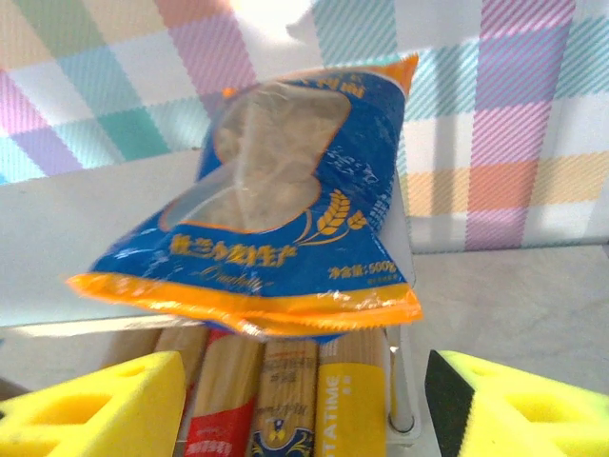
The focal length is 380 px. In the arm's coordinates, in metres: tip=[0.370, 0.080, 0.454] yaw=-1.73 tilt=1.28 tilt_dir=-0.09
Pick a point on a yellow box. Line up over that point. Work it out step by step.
Yellow box: at (352, 401)
Spot straight below the gripper: below the picture
Error right in the picture ≈ -0.024 m
Error up in the picture ≈ 0.130 m
Picture right, in the arm's axes = (cos(yaw), sin(yaw)) = (cos(-1.73), sin(-1.73)) = (-0.159, -0.987)
Picture up, in the arm's axes = (-sin(yaw), cos(yaw)) = (0.987, -0.159)
Move = error right × picture right + error up × picture up = -0.024 × (-0.159, -0.987) + 0.130 × (0.987, -0.159) = (0.132, 0.003) m
Target = tip + move = (0.370, 0.080) + (0.132, 0.003) = (0.502, 0.083) m
Length of the move = √(0.132² + 0.003²) = 0.132 m
Lined up before moving (within 0.02 m)? 0.132 ≥ 0.02, so no
